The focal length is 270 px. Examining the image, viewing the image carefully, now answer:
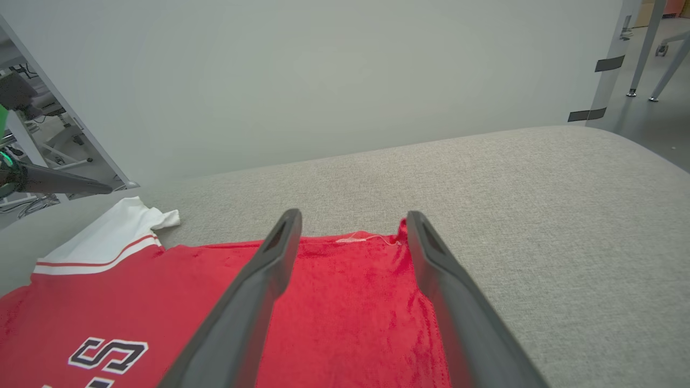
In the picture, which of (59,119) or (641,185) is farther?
(59,119)

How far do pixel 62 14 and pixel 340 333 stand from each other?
2.686 feet

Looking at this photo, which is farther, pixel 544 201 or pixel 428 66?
pixel 428 66

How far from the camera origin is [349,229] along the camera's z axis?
0.832 feet

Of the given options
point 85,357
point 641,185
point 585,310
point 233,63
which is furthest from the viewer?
point 233,63

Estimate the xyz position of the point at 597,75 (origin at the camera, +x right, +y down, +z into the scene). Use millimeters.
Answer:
(457, -210, 456)

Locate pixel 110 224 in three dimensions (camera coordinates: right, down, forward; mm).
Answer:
(-286, 40, 314)

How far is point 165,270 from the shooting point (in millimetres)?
249

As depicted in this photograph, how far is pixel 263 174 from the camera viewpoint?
0.398 metres

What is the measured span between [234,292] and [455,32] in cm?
53.3

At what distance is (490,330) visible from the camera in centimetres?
6.1

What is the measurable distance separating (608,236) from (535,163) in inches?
4.52

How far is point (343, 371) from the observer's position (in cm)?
15.7

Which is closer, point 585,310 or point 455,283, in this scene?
point 455,283

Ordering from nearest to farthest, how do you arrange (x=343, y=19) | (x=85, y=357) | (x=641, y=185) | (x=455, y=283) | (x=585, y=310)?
(x=455, y=283)
(x=585, y=310)
(x=85, y=357)
(x=641, y=185)
(x=343, y=19)

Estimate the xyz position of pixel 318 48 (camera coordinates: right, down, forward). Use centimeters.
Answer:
(-4.8, -27.0, 49.4)

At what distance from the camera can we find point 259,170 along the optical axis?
0.420 m

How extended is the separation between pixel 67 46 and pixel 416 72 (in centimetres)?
76.3

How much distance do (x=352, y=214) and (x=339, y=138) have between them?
36.7cm

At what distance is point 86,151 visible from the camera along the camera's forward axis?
85.62 inches

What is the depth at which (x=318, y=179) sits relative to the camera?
348 mm

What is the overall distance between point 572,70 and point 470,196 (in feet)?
1.350

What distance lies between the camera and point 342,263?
217 mm
